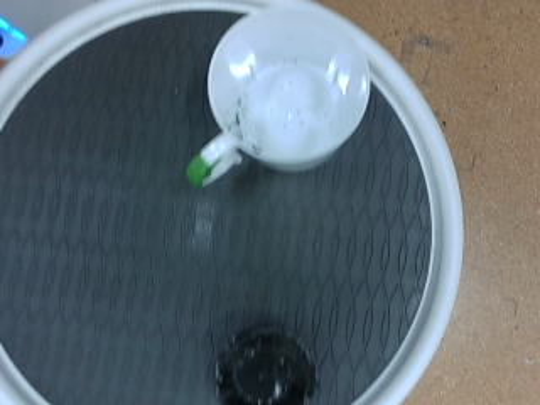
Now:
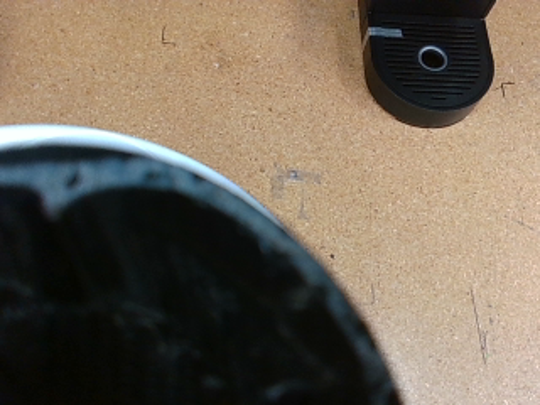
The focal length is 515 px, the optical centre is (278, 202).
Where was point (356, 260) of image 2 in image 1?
[466, 131]
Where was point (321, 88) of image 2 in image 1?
out of view
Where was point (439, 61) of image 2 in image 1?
out of view
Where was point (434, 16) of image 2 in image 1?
out of view
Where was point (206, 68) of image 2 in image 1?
out of view
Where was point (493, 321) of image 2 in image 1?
out of view
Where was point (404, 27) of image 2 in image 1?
out of view
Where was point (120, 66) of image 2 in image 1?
out of view
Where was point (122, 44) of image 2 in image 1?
out of view
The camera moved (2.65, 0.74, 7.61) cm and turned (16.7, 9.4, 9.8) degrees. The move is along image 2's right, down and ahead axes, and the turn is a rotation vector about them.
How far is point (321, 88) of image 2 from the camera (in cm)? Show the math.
Match in image 1: out of view, so can't triangulate
Depth by eye ≈ 48.6 cm
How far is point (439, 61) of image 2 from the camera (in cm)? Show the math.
Match in image 1: out of view, so can't triangulate
Depth by eye ≈ 48.0 cm
